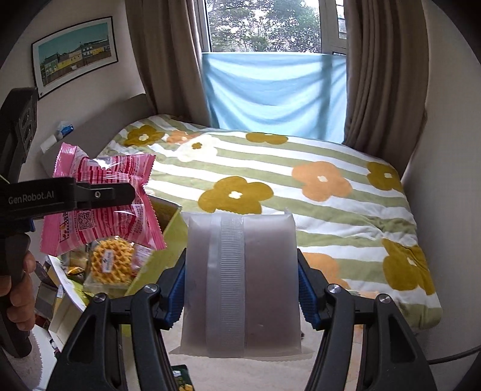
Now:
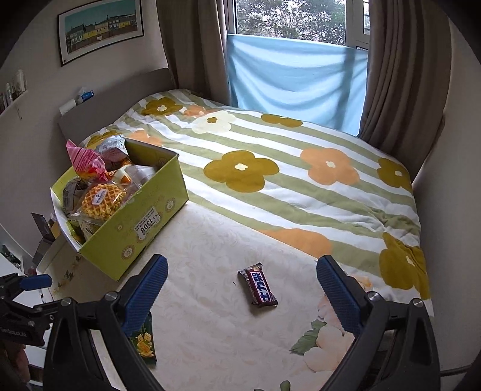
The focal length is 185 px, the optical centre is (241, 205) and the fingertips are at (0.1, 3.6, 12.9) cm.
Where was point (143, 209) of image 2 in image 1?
[156, 272]
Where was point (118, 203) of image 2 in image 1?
[130, 265]
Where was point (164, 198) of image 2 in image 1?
[174, 255]
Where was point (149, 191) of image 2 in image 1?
[160, 255]
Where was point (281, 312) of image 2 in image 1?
[308, 342]
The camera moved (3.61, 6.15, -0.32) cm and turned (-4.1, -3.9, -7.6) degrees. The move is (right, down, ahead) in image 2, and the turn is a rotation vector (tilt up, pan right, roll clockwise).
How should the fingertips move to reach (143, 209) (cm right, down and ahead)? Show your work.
In image 1: (156, 272)
Lens distortion: too large to triangulate
Depth by eye ~ 27.7 cm
Right of the camera ~ -16.2 cm
Down from the camera ~ 0.7 cm
Offset = (right, down, depth) - fingertips = (-16.2, 0.7, 27.7) - (0.1, 3.6, 12.9) = (-16.3, -2.9, 14.8) cm
Would the fingertips close on that exact spot? no
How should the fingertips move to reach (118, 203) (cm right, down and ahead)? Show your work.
In image 1: (130, 265)
Lens distortion: too large to triangulate
Depth by eye ~ 26.9 cm
Right of the camera ~ -21.2 cm
Down from the camera ~ -0.4 cm
Offset = (right, down, depth) - fingertips = (-21.2, -0.4, 26.9) - (0.1, 3.6, 12.9) = (-21.3, -4.0, 14.0) cm
Would the fingertips close on that exact spot? no
